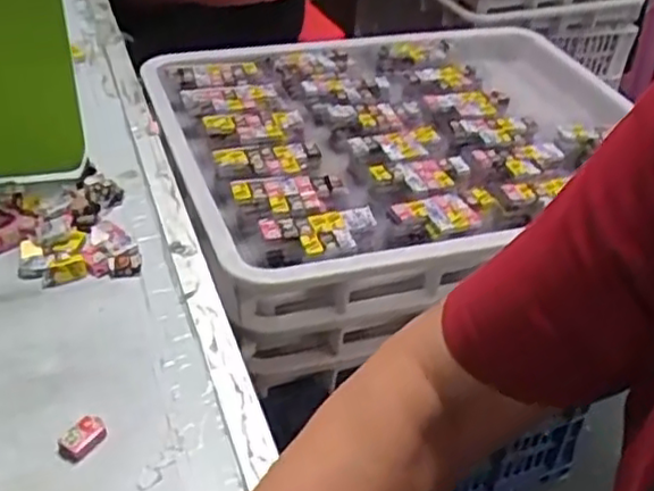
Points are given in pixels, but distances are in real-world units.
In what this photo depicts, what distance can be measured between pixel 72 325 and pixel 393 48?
77.8 cm

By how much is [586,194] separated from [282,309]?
18.49 inches

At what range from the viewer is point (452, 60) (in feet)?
3.737

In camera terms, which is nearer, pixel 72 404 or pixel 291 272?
pixel 72 404

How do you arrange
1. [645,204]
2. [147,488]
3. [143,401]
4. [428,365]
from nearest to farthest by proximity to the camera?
1. [645,204]
2. [428,365]
3. [147,488]
4. [143,401]

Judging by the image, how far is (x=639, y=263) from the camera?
277 mm

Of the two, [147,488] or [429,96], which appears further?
[429,96]

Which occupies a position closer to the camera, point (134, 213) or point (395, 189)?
point (134, 213)

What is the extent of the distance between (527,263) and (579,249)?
1.12 inches

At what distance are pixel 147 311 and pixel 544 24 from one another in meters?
1.481

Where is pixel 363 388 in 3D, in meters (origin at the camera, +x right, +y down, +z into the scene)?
(0.018, 0.070, 0.364)

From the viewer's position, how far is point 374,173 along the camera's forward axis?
2.792ft

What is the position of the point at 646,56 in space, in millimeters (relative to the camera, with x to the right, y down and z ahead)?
(980, -579, 2251)

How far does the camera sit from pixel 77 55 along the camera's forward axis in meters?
0.976

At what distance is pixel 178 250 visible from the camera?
0.630 metres

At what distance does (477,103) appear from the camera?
3.331 feet

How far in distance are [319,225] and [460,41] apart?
0.584 m

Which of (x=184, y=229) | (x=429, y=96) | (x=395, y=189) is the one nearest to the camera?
(x=184, y=229)

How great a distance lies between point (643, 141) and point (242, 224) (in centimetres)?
56.4

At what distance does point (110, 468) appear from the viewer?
44.8 cm

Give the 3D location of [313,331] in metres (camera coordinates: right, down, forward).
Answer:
(-0.013, 0.087, 0.754)

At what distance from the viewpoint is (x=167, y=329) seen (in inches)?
21.61

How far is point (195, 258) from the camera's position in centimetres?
61.6
